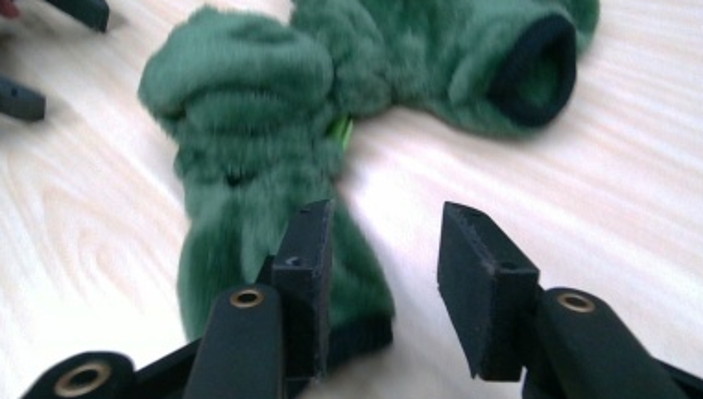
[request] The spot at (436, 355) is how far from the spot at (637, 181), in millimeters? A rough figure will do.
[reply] About 111 millimeters.
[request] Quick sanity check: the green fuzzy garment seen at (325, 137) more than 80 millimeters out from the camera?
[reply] Yep.
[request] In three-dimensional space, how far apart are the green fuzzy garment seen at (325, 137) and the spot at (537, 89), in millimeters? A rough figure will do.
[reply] About 94 millimeters apart.
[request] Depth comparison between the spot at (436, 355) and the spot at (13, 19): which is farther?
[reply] That's the spot at (13, 19).
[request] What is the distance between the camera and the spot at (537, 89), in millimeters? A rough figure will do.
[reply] The camera is 175 millimeters from the spot at (537, 89).
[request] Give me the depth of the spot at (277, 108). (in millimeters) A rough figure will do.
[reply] 162 millimeters, roughly.
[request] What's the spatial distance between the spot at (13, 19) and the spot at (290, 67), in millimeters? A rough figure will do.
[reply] My estimate is 268 millimeters.
